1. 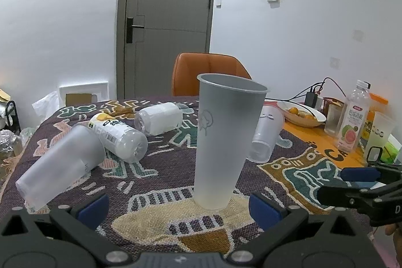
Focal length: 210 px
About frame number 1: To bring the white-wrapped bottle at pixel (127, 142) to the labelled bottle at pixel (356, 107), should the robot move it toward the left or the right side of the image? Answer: Right
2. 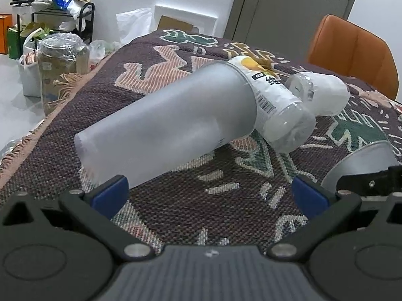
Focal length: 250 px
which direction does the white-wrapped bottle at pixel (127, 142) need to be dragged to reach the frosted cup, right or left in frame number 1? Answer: Right
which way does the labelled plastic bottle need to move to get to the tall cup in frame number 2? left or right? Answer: Left
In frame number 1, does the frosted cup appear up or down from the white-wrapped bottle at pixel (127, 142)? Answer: Up
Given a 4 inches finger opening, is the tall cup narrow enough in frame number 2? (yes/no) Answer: Yes
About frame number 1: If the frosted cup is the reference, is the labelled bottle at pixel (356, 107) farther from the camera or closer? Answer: Farther
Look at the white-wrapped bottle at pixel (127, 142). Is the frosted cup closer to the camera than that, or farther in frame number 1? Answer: Closer
